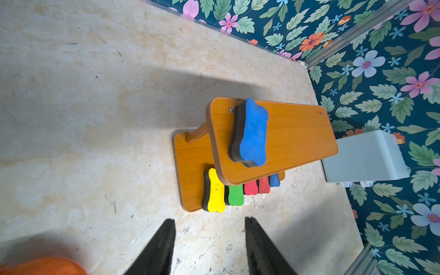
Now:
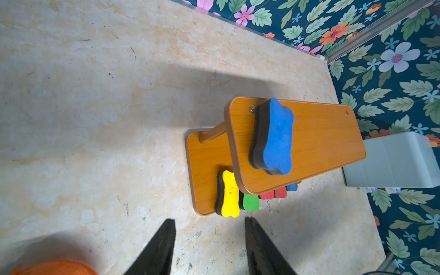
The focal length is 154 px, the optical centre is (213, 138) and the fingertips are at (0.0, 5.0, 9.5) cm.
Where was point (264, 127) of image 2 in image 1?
[241, 124]
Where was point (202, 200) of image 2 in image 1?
[189, 197]
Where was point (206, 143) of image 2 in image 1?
[192, 142]
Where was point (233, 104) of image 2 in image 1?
[213, 104]
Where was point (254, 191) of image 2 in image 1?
[233, 182]
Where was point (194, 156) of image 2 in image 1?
[181, 156]
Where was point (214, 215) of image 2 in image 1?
[201, 211]
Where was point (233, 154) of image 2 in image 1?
[213, 148]
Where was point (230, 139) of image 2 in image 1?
[211, 135]
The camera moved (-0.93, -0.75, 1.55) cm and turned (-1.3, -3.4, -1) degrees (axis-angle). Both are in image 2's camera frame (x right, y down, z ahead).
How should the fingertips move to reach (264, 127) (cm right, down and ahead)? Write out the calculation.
In image 1: (241, 124)
Lens distortion: small
Without the rotation = (241, 124) rotated by (1.3, 3.4, 1) degrees = (251, 121)
Disparity in x = 251 - 264 = -13 px
Pixels from centre = 251 - 213 = 38 px
Depth = (focal length * move right - pixels from centre * move ahead) / disparity = (154 * (-0.93) - 38 * 1.55) / (-13) = (-143.22 - 58.9) / (-13) = -202.12 / (-13) = 15.5 cm
Right of the camera = (x - centre x) * depth / focal length = (264 - 213) * 15.5 / 154 = 5.1 cm
Down from the camera = (y - centre y) * depth / focal length = (127 - 138) * 15.5 / 154 = -1.1 cm
From the fingertips = (right, down, depth) - fingertips = (5.1, -1.1, 15.5) - (0.0, 5.0, 9.5) = (5.1, -6.1, 6.0) cm
Between the fingers? no
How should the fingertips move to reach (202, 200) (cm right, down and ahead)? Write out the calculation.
In image 1: (189, 197)
Lens distortion: small
Without the rotation = (189, 197) rotated by (1.3, 3.4, 1) degrees = (197, 192)
Disparity in y = 192 - 200 = -8 px, too small to triangulate
Depth ~ 26.3 cm
Right of the camera ~ -1.8 cm
Down from the camera ~ 9.9 cm
From the fingertips = (right, down, depth) - fingertips = (-1.8, 9.9, 26.3) - (0.0, 5.0, 9.5) = (-1.8, 4.9, 16.8) cm
Between the fingers? no
